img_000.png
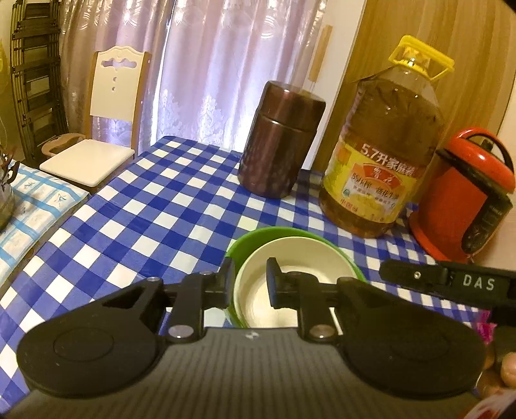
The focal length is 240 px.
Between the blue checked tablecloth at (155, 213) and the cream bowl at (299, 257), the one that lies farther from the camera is the blue checked tablecloth.
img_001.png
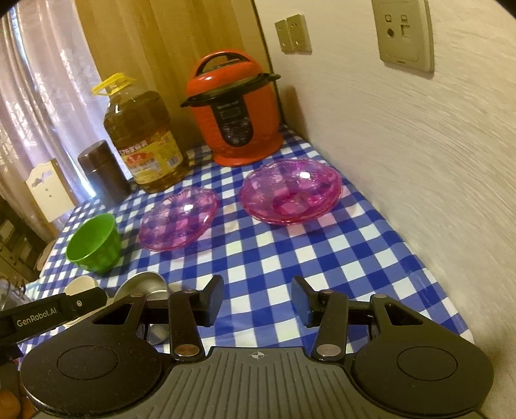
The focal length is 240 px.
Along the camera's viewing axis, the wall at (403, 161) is 277 millimetres out.
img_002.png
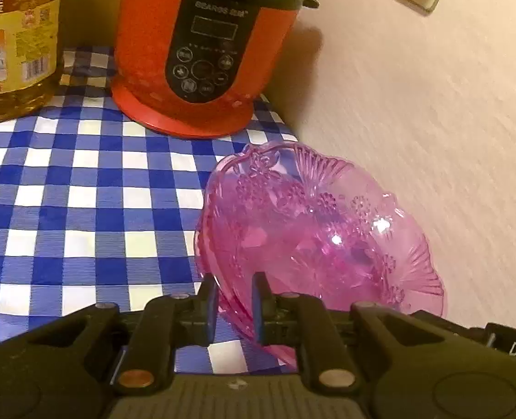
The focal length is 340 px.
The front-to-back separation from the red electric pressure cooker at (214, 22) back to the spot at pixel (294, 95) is 205 millimetres.
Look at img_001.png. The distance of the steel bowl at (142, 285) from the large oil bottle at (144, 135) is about 367 millimetres.
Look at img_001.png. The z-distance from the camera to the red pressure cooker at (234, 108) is 492 millimetres.
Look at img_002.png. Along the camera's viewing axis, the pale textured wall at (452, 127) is 284 millimetres out.
